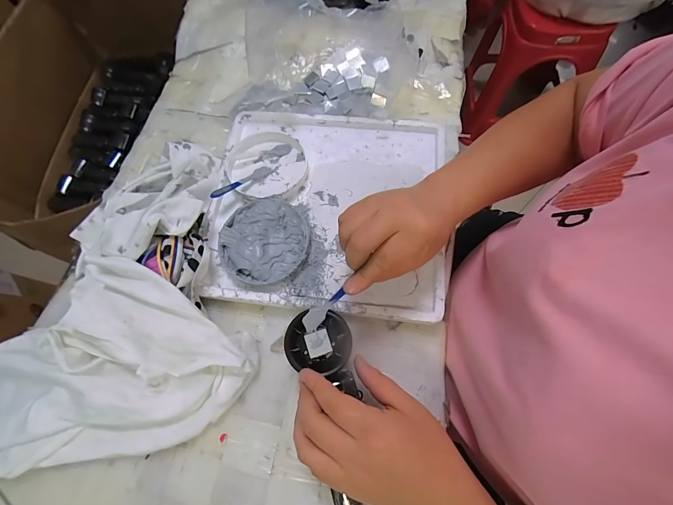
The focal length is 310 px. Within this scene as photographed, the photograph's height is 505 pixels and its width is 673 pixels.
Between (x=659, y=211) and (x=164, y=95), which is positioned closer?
(x=659, y=211)

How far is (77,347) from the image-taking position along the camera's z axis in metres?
0.307

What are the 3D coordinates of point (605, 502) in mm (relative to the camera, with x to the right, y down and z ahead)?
(132, 123, 153)

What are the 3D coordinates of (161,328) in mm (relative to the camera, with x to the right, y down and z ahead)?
(-166, 72, 296)

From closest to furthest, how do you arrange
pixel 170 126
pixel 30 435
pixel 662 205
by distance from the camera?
pixel 662 205, pixel 30 435, pixel 170 126

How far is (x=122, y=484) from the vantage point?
0.930ft

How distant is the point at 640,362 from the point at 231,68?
0.564 m

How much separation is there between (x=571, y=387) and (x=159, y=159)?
498 mm

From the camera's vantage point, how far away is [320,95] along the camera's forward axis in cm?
45.0

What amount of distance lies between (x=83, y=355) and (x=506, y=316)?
0.386 metres

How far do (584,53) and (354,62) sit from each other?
83.5 centimetres

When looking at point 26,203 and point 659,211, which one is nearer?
point 659,211

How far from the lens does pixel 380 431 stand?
211mm

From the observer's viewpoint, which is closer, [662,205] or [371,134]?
[662,205]

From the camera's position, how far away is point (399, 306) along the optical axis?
321 millimetres

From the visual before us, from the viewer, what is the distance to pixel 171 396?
297mm

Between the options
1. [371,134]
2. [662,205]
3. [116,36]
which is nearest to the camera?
[662,205]

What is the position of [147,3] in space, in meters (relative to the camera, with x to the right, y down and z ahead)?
(-0.467, -0.618, 0.774)

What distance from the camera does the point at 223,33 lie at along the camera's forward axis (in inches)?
19.44

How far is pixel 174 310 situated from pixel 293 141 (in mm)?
241

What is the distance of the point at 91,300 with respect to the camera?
30.6 centimetres

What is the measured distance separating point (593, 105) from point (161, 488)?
1.684 feet

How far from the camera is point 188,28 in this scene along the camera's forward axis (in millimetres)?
509
